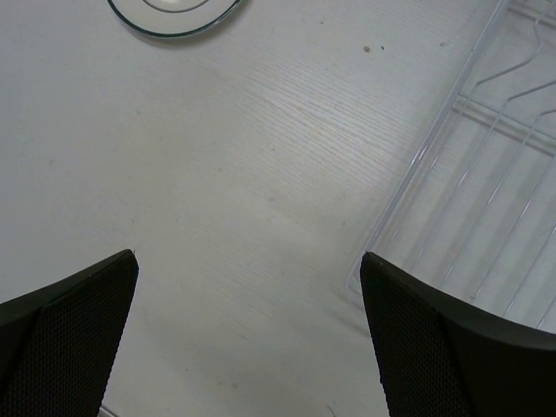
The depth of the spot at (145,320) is 420 mm.
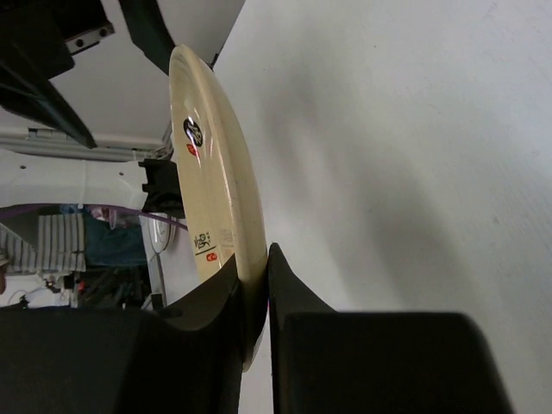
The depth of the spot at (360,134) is 366 mm.
